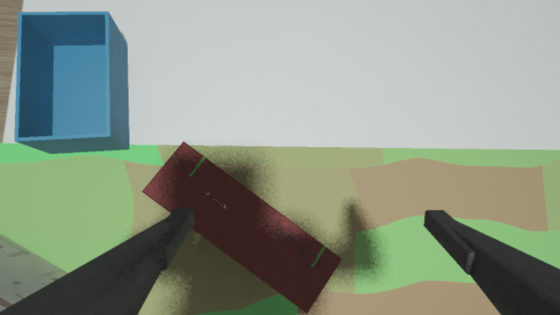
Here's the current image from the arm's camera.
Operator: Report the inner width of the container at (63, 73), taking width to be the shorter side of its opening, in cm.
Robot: 5.2 cm
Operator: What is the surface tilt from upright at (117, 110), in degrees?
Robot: 0 degrees
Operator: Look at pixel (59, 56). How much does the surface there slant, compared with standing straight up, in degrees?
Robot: 90 degrees
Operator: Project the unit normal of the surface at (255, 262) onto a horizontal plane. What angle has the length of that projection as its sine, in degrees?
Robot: 0 degrees
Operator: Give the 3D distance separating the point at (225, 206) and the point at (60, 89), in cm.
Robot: 17.7 cm
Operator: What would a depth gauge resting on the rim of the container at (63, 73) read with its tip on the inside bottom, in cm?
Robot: 4.4 cm
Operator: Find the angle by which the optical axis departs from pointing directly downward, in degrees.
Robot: 12 degrees
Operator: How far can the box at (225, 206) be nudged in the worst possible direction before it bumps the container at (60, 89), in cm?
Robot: 4.7 cm
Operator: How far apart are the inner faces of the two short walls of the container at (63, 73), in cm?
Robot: 8.4 cm
